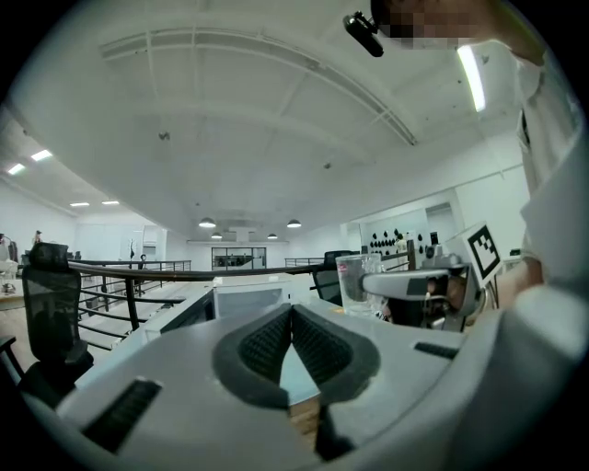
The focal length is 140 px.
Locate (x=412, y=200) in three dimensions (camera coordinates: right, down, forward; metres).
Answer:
(2.795, -0.817, 2.628)

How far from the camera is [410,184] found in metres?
2.614

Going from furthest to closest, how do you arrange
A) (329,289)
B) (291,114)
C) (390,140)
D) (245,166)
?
(245,166), (390,140), (291,114), (329,289)

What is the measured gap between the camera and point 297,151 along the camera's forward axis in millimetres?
3105

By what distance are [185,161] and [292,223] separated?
392.0 centimetres

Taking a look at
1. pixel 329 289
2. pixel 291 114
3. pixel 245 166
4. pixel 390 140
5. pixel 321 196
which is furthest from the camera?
pixel 321 196

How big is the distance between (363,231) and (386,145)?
3.616 m

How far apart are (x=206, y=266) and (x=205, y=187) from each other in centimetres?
376.2

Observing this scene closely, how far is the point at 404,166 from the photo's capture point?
105.10 inches

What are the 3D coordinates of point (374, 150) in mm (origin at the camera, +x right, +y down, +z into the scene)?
(2082, -2196, 2983)

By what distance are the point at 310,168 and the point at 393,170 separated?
7.378ft

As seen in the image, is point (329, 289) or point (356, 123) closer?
point (329, 289)

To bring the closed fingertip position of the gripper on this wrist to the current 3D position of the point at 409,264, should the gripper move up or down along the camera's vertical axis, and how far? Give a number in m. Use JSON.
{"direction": "down", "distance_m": 0.614}

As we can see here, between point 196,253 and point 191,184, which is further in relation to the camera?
point 196,253

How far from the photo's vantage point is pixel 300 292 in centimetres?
61.9

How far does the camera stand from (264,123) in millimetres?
2160

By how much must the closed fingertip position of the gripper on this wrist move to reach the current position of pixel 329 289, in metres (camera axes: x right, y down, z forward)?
(0.295, 0.419, 1.021)

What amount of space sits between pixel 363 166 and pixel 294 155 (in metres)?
2.098

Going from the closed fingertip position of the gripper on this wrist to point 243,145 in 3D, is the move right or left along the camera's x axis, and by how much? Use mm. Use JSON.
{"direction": "left", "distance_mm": 1169}

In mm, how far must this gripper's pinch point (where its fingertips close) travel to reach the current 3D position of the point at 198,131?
3532

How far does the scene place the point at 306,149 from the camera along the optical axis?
10.033ft

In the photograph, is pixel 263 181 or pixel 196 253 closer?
pixel 263 181

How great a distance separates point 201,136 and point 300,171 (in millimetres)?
2715

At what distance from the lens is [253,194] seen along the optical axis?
4.901 meters

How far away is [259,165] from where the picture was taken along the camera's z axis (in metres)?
3.484

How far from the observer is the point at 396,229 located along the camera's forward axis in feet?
14.899

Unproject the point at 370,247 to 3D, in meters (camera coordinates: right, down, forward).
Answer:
(3.285, 0.569, 5.501)
